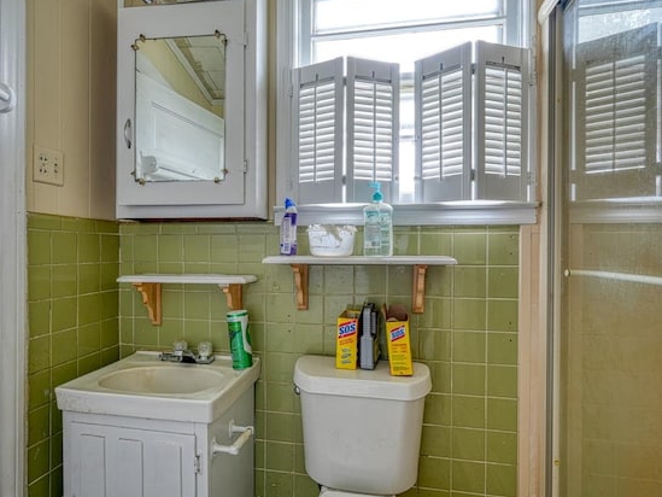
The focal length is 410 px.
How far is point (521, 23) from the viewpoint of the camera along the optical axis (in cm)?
142

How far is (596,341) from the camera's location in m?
1.10

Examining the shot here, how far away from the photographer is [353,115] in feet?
4.53

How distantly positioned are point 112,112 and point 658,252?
1.68 metres

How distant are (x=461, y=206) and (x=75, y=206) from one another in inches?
49.6

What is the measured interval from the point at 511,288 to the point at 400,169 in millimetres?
541

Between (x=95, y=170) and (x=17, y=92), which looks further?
(x=95, y=170)

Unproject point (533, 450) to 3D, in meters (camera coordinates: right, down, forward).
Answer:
(0.66, 0.66, 1.38)

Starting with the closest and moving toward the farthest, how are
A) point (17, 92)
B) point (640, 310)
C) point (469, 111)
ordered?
point (640, 310) → point (17, 92) → point (469, 111)

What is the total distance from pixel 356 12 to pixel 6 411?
170cm

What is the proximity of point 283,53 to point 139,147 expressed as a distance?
0.61 metres

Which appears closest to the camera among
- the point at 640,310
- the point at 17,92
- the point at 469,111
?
the point at 640,310

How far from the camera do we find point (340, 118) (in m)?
1.38

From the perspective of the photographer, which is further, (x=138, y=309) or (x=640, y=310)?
(x=138, y=309)

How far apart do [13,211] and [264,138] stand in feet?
2.54

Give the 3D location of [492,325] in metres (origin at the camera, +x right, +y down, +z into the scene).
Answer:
(0.53, 0.25, 1.40)

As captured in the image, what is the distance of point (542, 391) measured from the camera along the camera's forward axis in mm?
1362

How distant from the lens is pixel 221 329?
150 cm

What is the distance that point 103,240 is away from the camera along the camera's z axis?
1.46m

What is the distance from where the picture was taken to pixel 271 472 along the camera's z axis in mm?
1482

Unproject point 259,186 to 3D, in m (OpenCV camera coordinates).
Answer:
(-0.24, -0.21, 1.39)

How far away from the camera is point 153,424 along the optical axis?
3.63ft
